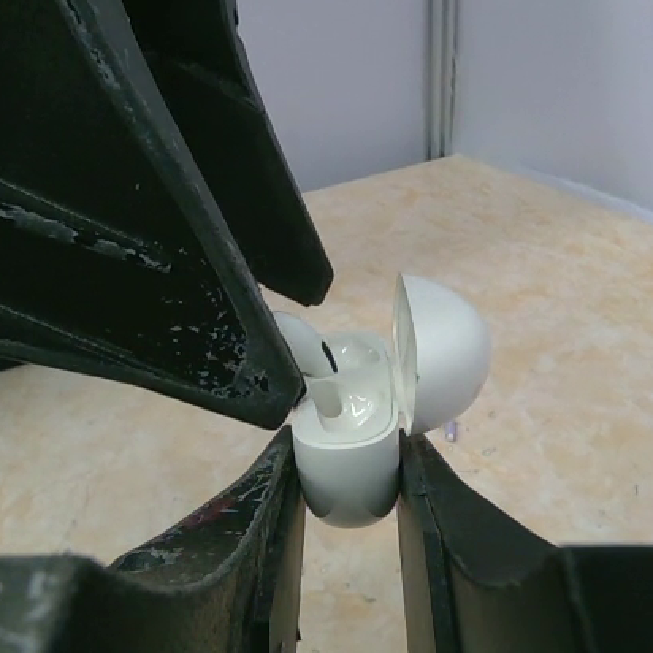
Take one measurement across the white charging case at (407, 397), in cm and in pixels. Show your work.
Actual size ≈ 3.6 cm
Edge pixels: (294, 412), (481, 388)
Size in the image = √((481 - 294)² + (412 - 388)²) = 189 px
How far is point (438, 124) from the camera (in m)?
0.933
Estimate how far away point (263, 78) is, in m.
0.776
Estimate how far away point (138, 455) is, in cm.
41.3
